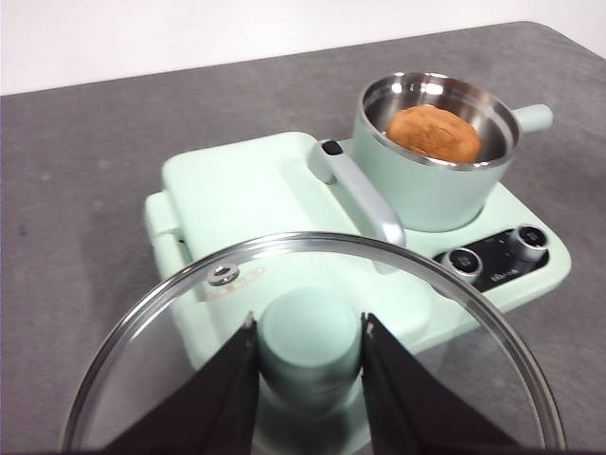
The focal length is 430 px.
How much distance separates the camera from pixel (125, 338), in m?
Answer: 0.165
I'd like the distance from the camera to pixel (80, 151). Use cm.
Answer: 53.8
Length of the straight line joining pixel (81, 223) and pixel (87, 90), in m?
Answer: 0.268
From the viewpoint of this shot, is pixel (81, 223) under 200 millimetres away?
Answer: no
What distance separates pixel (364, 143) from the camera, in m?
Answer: 0.410
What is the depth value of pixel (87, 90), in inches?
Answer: 24.7
